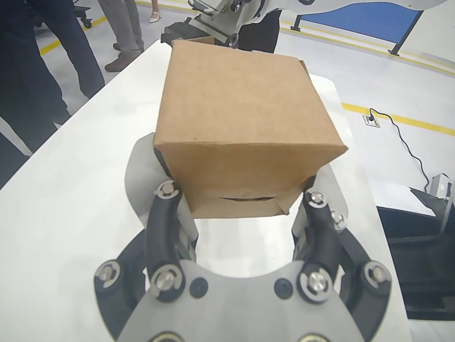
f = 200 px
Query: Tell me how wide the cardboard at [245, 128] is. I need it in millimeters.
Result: Around 79 mm, I'd say.
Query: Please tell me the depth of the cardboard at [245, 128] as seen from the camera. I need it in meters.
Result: Depth: 0.080 m.
